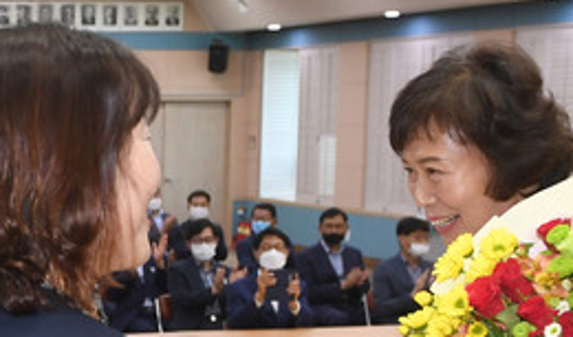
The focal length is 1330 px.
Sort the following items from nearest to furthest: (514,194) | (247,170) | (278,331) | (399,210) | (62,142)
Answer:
(62,142) < (514,194) < (278,331) < (399,210) < (247,170)

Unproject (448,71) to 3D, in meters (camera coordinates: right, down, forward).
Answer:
(0.29, -0.17, 2.37)

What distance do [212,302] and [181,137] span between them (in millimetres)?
12996

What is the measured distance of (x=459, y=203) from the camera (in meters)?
2.32

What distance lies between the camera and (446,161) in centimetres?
233

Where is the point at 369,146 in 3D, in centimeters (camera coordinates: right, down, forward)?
(110, -30, 1779)

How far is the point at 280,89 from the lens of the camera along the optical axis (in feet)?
69.0

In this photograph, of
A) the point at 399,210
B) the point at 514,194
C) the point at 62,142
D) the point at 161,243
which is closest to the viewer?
the point at 62,142

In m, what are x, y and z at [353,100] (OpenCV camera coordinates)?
(0.92, -0.93, 18.24)

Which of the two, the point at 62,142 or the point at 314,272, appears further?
the point at 314,272

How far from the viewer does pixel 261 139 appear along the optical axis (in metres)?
21.4

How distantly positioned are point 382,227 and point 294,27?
4621 millimetres

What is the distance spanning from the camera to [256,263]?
29.4 feet

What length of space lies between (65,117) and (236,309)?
707 cm

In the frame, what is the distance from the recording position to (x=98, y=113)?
1347 millimetres

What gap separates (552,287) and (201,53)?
20913 mm

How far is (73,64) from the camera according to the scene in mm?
1354

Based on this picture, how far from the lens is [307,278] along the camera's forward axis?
369 inches

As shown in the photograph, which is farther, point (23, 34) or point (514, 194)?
point (514, 194)

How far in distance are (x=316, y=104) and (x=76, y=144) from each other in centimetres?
1826

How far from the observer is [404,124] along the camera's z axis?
237 centimetres

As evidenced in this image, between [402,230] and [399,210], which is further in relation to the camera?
[399,210]

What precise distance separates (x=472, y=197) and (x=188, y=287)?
6902 mm
